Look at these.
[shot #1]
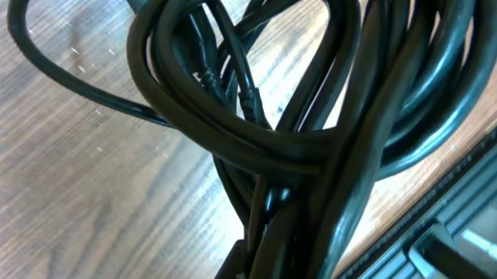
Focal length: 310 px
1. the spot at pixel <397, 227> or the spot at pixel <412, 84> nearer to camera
spot at pixel <412, 84>
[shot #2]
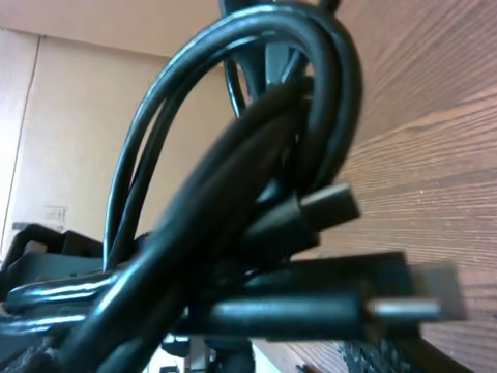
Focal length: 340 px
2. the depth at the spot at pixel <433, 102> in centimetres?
36.9
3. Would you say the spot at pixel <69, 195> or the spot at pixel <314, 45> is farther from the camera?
spot at pixel <69, 195>
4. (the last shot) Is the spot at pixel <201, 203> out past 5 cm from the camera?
yes
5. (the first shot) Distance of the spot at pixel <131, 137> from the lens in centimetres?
21.4
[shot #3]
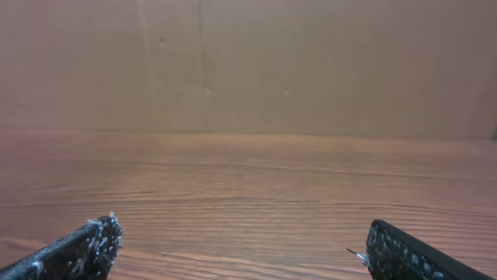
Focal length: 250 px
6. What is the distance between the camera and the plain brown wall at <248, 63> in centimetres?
57.6
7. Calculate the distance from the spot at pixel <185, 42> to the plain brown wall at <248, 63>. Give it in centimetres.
15.2
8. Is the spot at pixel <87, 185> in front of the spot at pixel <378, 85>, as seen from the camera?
yes
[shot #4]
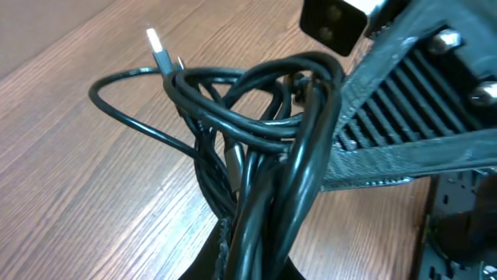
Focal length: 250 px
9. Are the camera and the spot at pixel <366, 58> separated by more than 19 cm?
no
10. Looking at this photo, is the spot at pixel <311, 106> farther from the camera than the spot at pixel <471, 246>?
no
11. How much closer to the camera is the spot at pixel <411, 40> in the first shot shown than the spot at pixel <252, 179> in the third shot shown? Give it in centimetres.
38.6
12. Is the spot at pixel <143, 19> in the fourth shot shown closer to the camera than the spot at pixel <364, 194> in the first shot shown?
no
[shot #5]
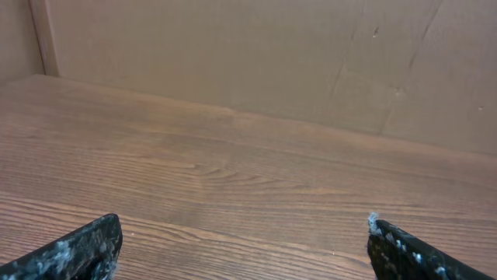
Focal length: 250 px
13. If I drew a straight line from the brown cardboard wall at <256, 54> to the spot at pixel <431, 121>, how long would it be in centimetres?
44.9
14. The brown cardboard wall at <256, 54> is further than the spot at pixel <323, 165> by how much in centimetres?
10.1
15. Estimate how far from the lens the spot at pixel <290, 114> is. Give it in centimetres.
62.3
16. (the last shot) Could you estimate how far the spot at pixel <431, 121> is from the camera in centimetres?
60.3
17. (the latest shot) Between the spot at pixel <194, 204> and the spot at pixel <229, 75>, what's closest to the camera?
spot at pixel <194, 204>
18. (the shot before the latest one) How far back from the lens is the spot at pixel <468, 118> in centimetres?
7.7
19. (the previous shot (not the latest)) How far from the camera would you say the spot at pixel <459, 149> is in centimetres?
7.3
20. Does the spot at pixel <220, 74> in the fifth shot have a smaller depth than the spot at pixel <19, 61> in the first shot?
no
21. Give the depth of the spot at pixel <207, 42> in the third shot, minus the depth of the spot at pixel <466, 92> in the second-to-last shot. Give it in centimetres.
49.2
